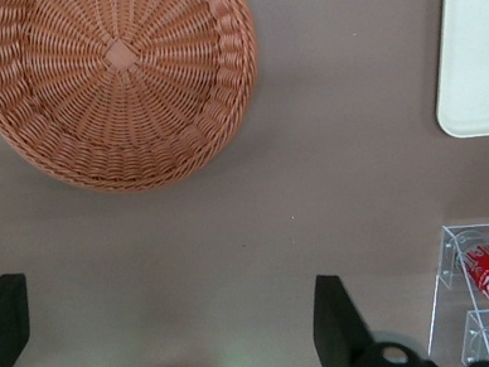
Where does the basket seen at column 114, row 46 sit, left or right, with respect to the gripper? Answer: The basket seen at column 114, row 46? left.
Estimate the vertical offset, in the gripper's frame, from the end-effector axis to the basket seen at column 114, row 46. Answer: You'd move 0.077 m up.
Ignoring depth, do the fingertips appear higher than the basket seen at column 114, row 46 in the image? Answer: No.
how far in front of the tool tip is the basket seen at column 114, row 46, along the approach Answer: I'd say 0.392 m.
